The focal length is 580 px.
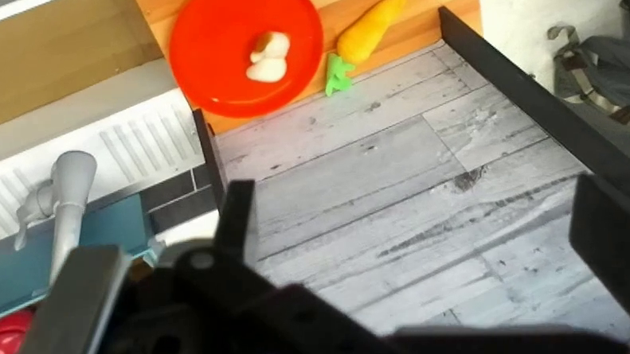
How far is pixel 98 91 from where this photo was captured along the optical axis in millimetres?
770

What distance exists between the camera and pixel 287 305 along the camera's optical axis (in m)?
0.094

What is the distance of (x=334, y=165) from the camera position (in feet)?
2.231

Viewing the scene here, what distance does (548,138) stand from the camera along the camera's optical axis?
0.617 meters

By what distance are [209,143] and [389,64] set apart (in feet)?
0.860

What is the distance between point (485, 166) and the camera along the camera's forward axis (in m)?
0.615

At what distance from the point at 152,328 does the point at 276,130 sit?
0.658m

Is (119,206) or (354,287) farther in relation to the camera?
(119,206)

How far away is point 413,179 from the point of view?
63.2 cm

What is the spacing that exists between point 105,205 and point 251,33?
1.008 ft

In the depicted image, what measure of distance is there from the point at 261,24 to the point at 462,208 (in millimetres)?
311

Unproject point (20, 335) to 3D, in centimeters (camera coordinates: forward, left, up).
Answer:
(67.5, 33.2, -17.8)

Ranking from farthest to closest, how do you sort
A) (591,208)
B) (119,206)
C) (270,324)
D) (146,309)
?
(119,206) > (591,208) > (146,309) > (270,324)

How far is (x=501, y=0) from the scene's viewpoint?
1.397 metres

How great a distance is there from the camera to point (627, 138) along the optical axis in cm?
150.6

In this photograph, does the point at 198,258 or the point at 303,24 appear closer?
the point at 198,258

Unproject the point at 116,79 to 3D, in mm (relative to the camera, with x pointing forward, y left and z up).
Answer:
(777, 266, 132)

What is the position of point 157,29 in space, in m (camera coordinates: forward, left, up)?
(0.659, 0.180, 0.170)

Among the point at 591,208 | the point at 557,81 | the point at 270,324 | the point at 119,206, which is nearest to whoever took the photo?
the point at 270,324

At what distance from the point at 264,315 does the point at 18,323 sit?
2.256 ft

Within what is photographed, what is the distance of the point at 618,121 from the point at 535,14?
361 mm

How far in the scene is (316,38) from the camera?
702 millimetres

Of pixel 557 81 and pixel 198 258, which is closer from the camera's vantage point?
pixel 198 258
